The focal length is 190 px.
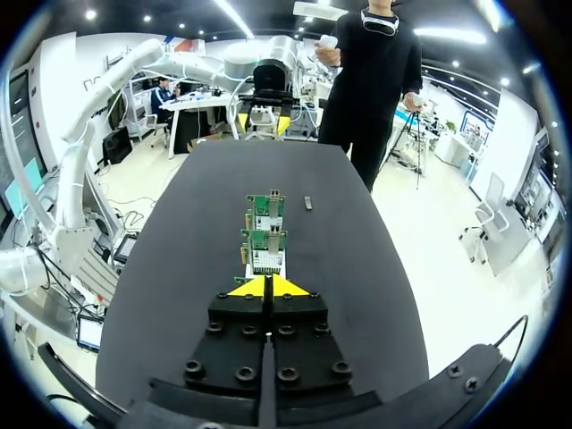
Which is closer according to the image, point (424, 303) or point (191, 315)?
point (191, 315)

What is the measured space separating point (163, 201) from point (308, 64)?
2.262m

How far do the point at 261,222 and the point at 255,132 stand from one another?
100.00 inches

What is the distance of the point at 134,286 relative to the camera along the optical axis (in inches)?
12.14

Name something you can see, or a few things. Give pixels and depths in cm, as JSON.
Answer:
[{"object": "small bar", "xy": [308, 202], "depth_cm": 52.2}, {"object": "boards", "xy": [266, 240], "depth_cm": 19.4}]

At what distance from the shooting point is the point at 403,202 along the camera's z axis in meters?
1.808

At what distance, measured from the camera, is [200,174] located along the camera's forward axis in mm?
617

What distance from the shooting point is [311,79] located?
459.9 centimetres

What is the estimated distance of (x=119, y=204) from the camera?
5.246ft

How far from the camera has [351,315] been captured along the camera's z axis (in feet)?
0.965

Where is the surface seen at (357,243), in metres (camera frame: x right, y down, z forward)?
(0.197, 0.083, 0.422)

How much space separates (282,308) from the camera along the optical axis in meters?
0.081

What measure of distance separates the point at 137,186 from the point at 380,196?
2.837 m

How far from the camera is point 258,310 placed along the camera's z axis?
0.079 metres

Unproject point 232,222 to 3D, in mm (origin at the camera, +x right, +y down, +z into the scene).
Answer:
(-108, 32, 466)

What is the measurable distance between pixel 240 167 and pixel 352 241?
0.444 m

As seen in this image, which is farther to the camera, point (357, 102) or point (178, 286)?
point (357, 102)

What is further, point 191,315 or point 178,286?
point 178,286
